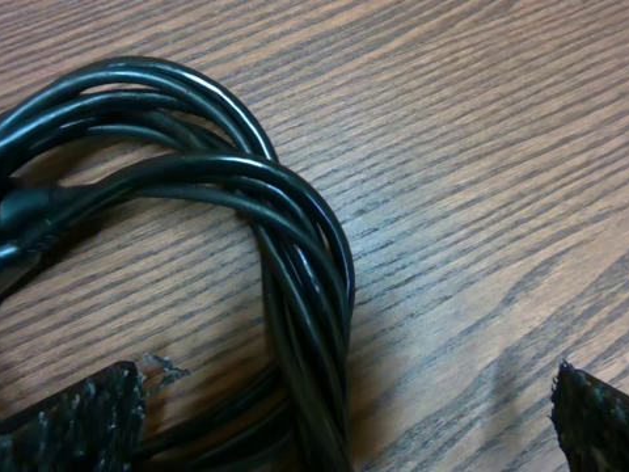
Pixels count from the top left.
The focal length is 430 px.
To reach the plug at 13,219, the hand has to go left.
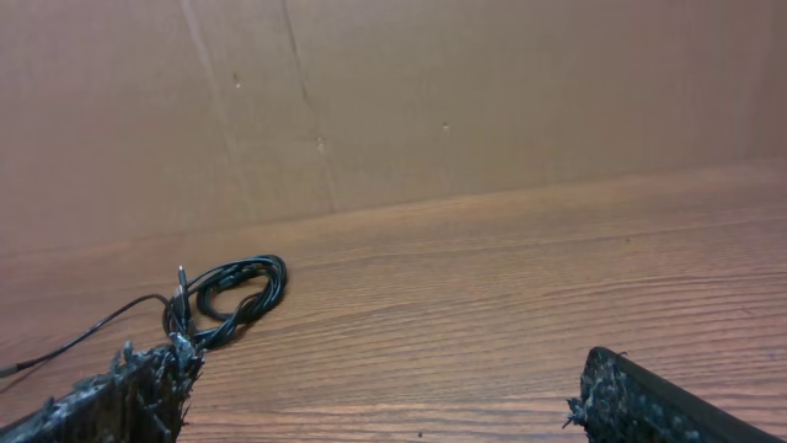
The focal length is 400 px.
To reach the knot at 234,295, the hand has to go left.
